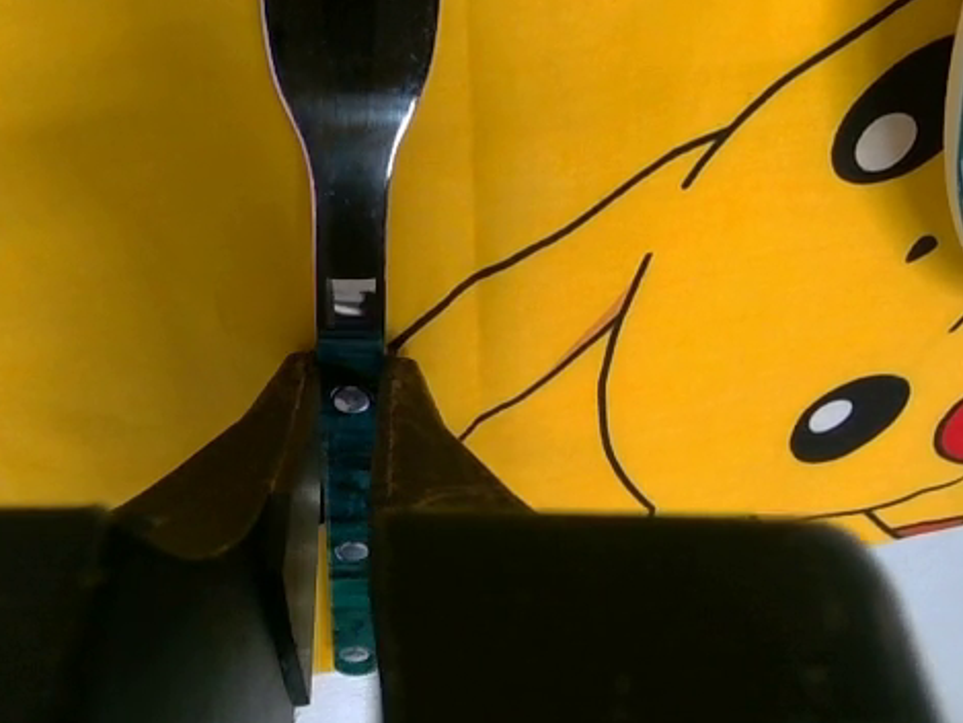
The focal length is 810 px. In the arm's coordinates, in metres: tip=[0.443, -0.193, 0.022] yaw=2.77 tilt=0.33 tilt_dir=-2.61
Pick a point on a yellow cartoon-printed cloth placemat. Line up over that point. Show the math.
Yellow cartoon-printed cloth placemat: pixel (684, 288)
Spot straight below the gripper: (356, 375)
Gap right in the picture ≈ 0.064 m
Gap up in the picture ≈ 0.011 m
Picture right, in the arm's axes = (cos(yaw), sin(yaw)) = (cos(2.77), sin(2.77)) = (-0.932, 0.363)
Picture up, in the arm's axes = (-sin(yaw), cos(yaw)) = (-0.363, -0.932)
Move = gap right · picture right + gap up · picture up = 0.064 · (-0.932, 0.363) + 0.011 · (-0.363, -0.932) = (-0.064, 0.013) m
Goal = tip + move = (0.443, -0.193) + (-0.064, 0.013) = (0.379, -0.180) m
Length of the move = √((-0.064)² + 0.013²) = 0.065 m
Already lined up (within 0.02 m)? 0.065 ≥ 0.02, so no
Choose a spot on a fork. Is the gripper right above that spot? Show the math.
Fork: pixel (348, 9)
Spot straight below the gripper: (356, 375)
Gap right in the picture ≈ 0.000 m
Gap up in the picture ≈ 0.070 m
Picture right, in the arm's axes = (cos(yaw), sin(yaw)) = (cos(2.77), sin(2.77)) = (-0.932, 0.363)
Picture up, in the arm's axes = (-sin(yaw), cos(yaw)) = (-0.363, -0.932)
Move = gap right · picture right + gap up · picture up = 0.000 · (-0.932, 0.363) + 0.070 · (-0.363, -0.932) = (-0.025, -0.065) m
Goal = tip + move = (0.443, -0.193) + (-0.025, -0.065) = (0.418, -0.258) m
Length of the move = √((-0.025)² + (-0.065)²) = 0.070 m
Lined up (within 0.02 m)? 0.070 ≥ 0.02, so no
